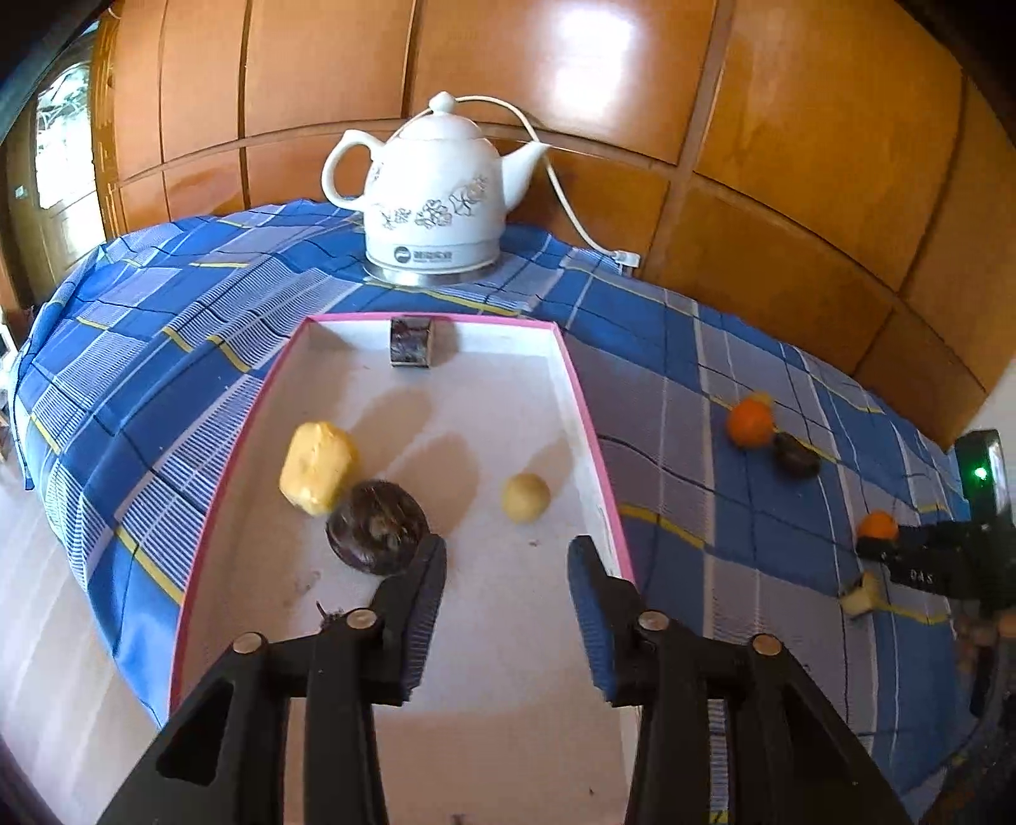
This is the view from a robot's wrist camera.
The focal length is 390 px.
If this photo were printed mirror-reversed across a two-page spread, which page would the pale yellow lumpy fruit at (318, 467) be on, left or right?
right

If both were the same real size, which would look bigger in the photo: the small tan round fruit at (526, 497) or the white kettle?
the small tan round fruit

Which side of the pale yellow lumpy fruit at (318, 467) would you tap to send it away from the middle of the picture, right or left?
right

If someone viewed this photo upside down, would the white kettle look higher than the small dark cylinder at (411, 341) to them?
no

